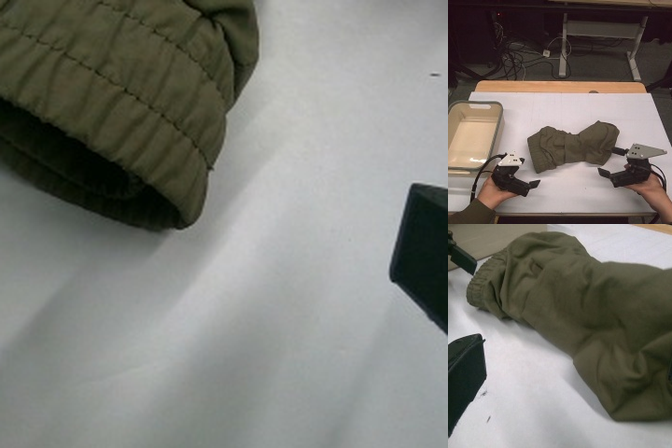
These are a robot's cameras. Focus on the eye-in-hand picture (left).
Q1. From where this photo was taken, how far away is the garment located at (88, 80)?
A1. 3.7 inches.

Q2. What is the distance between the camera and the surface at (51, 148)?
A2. 5.0 inches.

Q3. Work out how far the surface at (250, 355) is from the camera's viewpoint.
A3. 4.8 inches.

